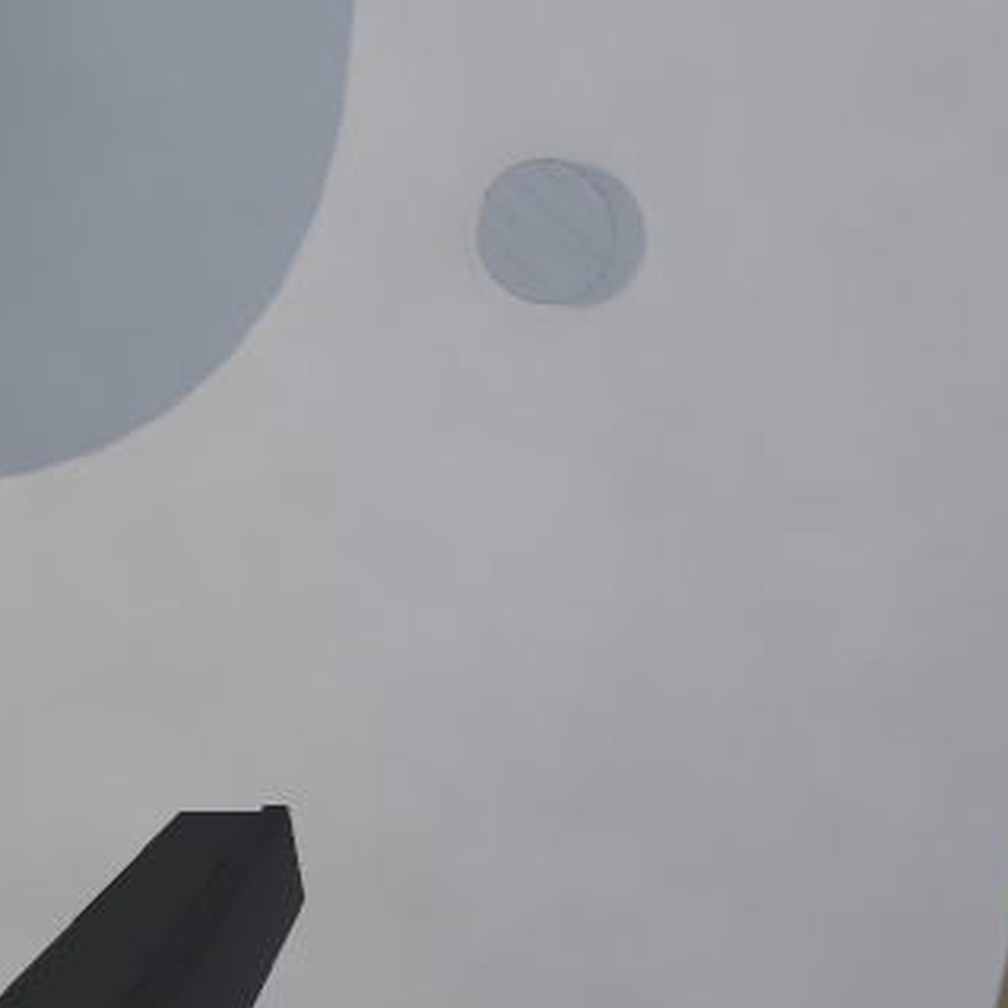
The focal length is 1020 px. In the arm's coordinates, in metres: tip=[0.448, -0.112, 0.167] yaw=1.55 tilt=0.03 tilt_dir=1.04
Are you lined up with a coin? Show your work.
Coin: at (543, 232)
Going straight down, the gripper lands at: (651, 482)
Offset right in the image ≈ -0.018 m
Offset up in the image ≈ 0.045 m
Image right, in the arm's axes = (cos(yaw), sin(yaw)) = (cos(1.55), sin(1.55)) = (0.021, 1.000)
Image up, in the arm's axes = (-sin(yaw), cos(yaw)) = (-1.000, 0.021)
Move = offset right × image right + offset up × image up = -0.018 × (0.021, 1.000) + 0.045 × (-1.000, 0.021) = (-0.045, -0.017) m
New position = tip + move = (0.448, -0.112) + (-0.045, -0.017) = (0.403, -0.129) m
Length of the move = √((-0.045)² + (-0.017)²) = 0.048 m
Lined up (within 0.02 m)? 0.048 ≥ 0.02, so no
